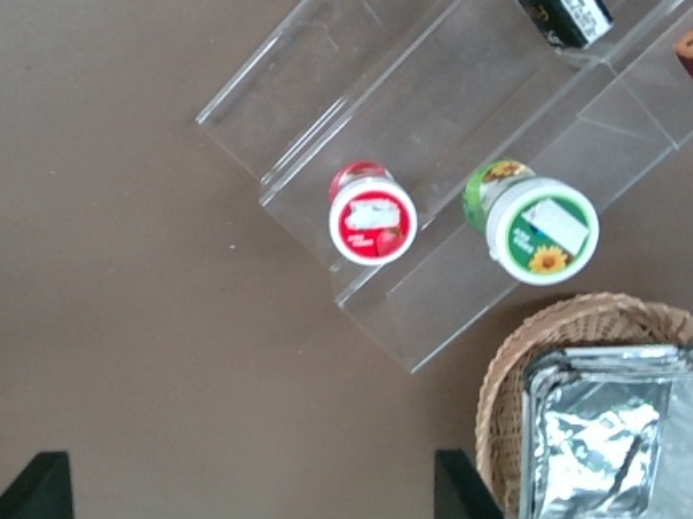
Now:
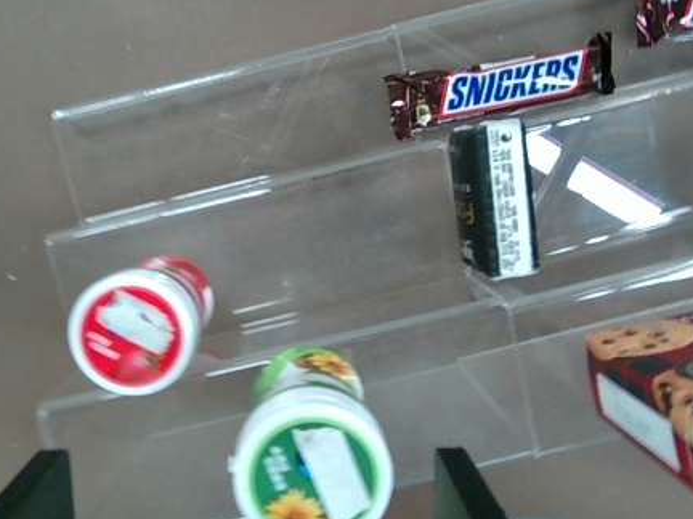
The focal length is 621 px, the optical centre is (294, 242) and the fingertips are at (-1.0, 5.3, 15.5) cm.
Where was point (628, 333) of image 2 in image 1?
out of view
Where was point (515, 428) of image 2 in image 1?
[651, 138]
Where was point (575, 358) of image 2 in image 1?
[670, 65]
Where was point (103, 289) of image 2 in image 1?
[340, 207]
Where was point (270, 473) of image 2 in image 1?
[520, 245]
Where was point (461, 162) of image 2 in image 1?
out of view
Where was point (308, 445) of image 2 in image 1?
[534, 218]
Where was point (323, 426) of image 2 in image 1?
[537, 202]
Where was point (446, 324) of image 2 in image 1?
[568, 98]
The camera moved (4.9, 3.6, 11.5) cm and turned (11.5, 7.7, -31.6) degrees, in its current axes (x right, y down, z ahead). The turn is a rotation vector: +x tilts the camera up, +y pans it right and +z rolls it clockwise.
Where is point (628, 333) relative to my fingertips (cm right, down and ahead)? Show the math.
Same point in image 1: out of view, so can't triangulate
Depth ≈ 28.0 cm
Right of the camera ≈ 15.2 cm
Down from the camera ≈ 4.2 cm
From the fingertips = (right, down, depth) - fingertips = (15.2, 4.2, 28.0) - (-1.0, 5.3, 15.5) = (16.2, -1.1, 12.5) cm
Would the fingertips close on that exact spot? no
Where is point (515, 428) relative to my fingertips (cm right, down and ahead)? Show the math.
Same point in image 1: (651, 138)
Lens distortion: small, but the parallax is too slight for a reliable depth
Depth ≈ 29.8 cm
Right of the camera = (x - centre x) · depth / focal length = (515 - 294) · 29.8 / 621 = 10.6 cm
Down from the camera = (y - centre y) · depth / focal length = (428 - 242) · 29.8 / 621 = 8.9 cm
From the fingertips = (right, down, depth) - fingertips = (10.6, 8.9, 29.8) - (-1.0, 5.3, 15.5) = (11.6, 3.6, 14.3) cm
Would the fingertips close on that exact spot? no
